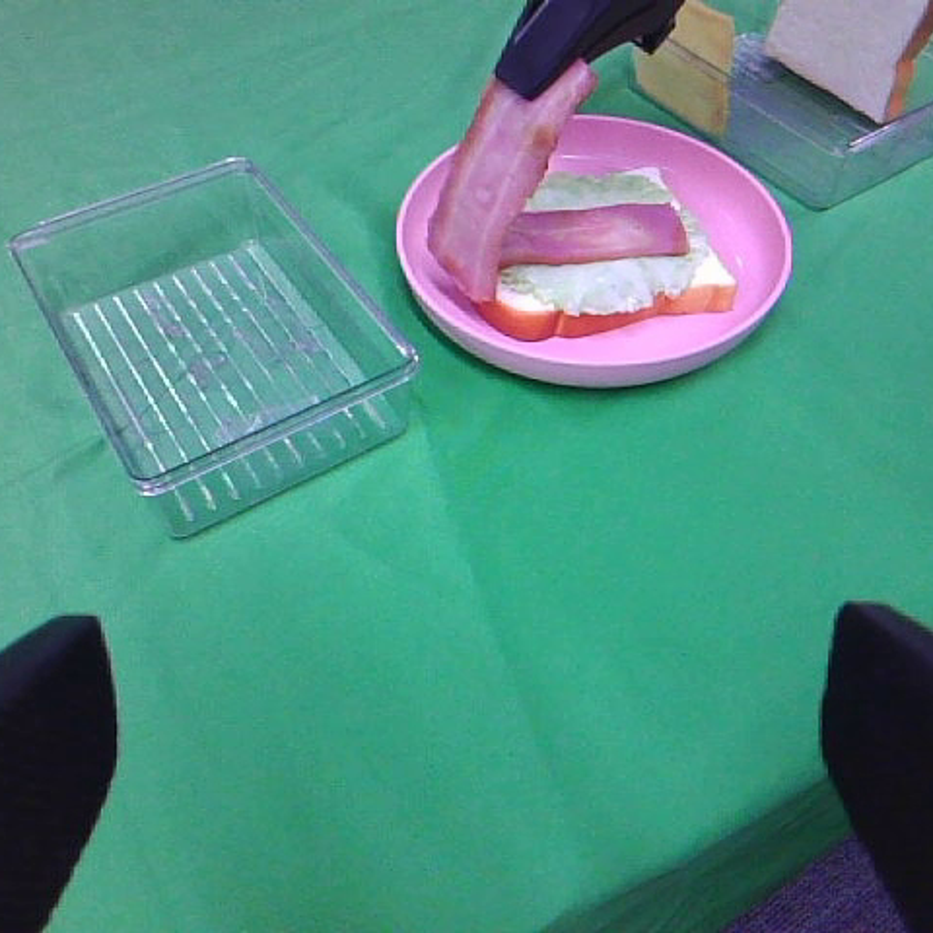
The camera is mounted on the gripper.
Sideways, where's the bacon strip located at (502, 156) compared to the fingertips?
(a) 2.1 cm right (b) 2.1 cm left
Answer: (a)
How far does the hand have to reach forward to get level with the bacon strip located at (502, 156)?
(a) 34.9 cm (b) 20.3 cm
Answer: (a)
Compute the up-down displacement of the bacon strip located at (502, 156) from the gripper's pointing axis in the gripper frame.
(a) 3.1 cm up (b) 3.1 cm down
Answer: (a)
